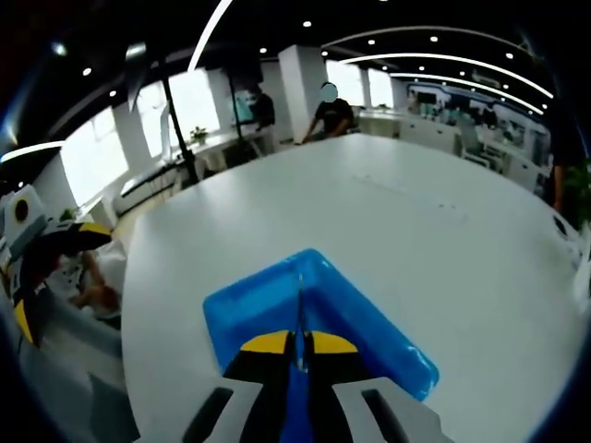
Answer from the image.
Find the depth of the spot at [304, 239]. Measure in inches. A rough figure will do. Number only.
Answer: 12
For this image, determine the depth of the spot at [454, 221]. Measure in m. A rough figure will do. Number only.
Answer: 0.27
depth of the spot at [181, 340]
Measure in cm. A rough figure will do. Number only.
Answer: 18
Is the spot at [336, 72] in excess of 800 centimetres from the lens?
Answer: no
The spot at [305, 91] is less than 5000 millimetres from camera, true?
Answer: yes
